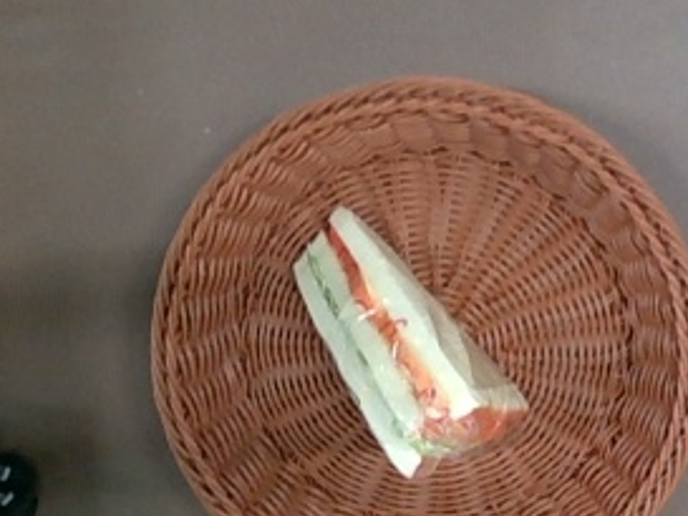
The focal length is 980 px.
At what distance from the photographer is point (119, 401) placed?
606mm

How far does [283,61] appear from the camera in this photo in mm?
562

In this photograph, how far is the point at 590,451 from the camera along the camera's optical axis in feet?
1.781

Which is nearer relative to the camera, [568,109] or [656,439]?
[656,439]

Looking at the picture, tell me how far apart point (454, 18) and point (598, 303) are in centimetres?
17.6

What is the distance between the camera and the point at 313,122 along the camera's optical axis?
509 mm

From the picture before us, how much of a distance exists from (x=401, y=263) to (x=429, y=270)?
0.102 feet

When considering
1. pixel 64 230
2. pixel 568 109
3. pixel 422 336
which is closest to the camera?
pixel 422 336

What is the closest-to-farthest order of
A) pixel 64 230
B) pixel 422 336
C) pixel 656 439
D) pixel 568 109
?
pixel 422 336
pixel 656 439
pixel 568 109
pixel 64 230

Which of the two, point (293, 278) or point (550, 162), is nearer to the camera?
point (550, 162)

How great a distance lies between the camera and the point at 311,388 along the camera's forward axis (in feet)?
1.870

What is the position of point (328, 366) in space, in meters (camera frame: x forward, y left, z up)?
(0.560, 0.007, -0.062)

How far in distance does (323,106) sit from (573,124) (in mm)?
126

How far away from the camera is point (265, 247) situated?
0.560 metres

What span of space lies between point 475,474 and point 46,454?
261 millimetres

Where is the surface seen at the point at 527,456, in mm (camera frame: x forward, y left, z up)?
(552, -107, -115)

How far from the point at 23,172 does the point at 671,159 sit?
36.9cm

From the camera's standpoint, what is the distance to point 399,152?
53.8cm

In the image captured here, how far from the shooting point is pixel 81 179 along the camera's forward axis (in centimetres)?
59.2

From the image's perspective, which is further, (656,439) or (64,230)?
(64,230)

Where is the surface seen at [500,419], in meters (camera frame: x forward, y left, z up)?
(0.475, -0.077, -0.080)

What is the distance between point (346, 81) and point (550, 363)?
19.5 cm

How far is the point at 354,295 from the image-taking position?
497 mm
